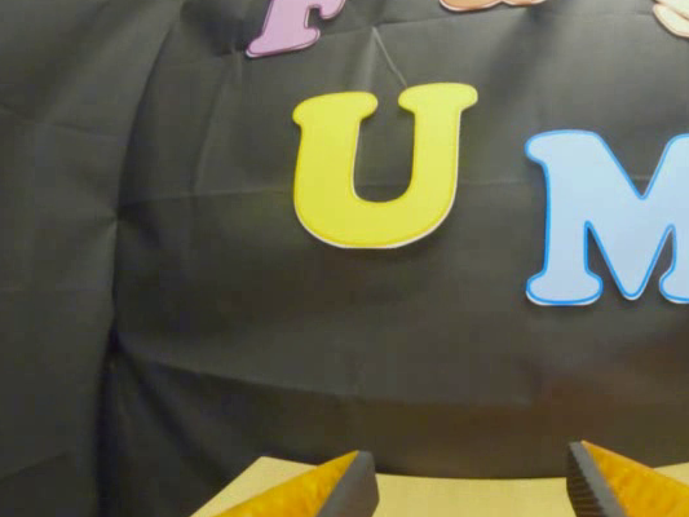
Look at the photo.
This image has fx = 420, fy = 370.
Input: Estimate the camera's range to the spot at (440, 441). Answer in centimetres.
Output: 63.3 cm
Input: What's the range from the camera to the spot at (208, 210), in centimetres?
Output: 82.6 cm
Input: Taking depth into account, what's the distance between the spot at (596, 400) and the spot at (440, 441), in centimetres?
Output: 28.1 cm
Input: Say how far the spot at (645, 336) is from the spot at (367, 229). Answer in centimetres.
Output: 52.1 cm
